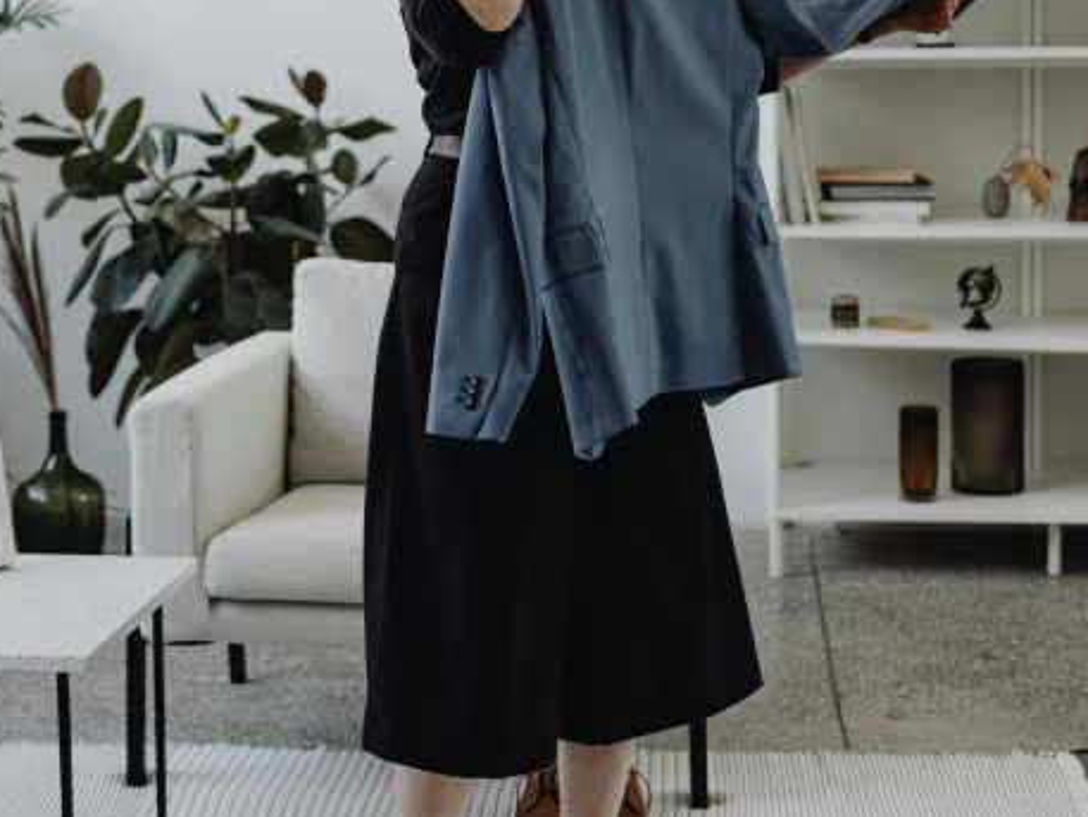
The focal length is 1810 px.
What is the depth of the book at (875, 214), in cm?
390.6
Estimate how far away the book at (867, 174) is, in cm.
393.4
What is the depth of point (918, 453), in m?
3.846
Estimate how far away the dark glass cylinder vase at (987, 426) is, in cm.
388.3
